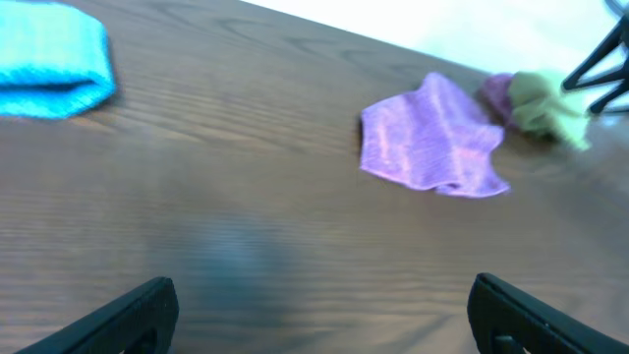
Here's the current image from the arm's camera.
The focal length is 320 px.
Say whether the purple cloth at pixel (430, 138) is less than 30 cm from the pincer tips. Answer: no
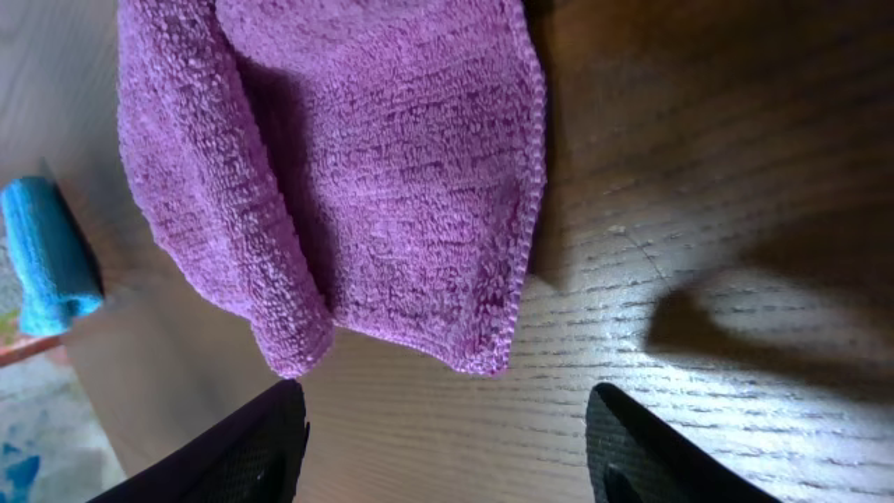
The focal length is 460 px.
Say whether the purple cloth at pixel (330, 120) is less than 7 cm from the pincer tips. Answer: no
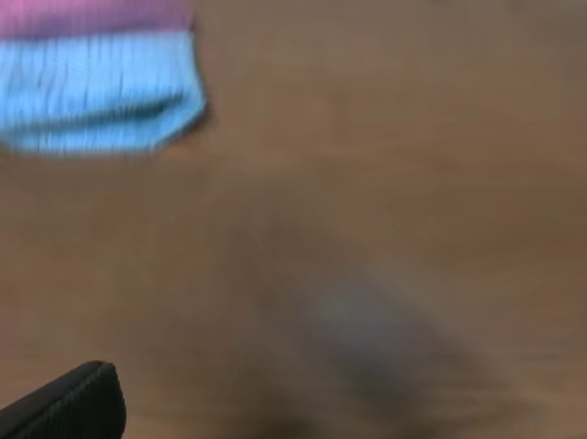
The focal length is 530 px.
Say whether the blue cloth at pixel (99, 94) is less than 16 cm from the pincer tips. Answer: no
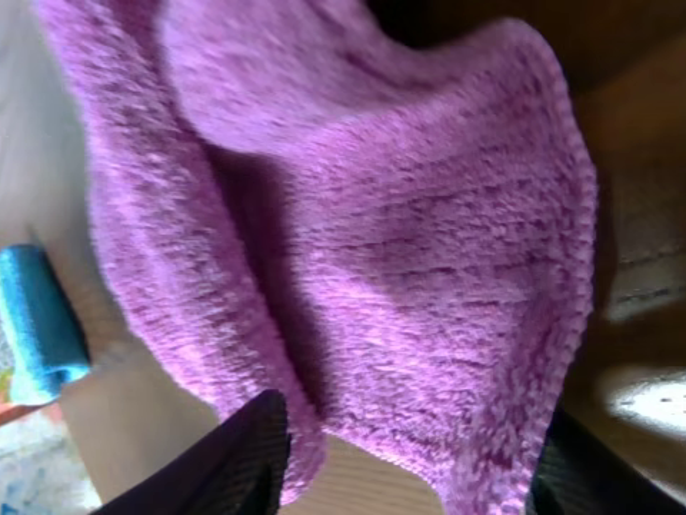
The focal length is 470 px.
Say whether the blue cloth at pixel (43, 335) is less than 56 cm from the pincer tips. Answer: yes
